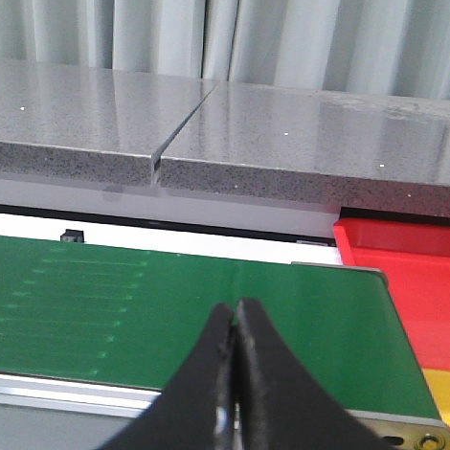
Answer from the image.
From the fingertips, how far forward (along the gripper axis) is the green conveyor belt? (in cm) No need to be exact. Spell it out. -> Seventeen centimetres
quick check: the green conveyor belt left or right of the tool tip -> Left
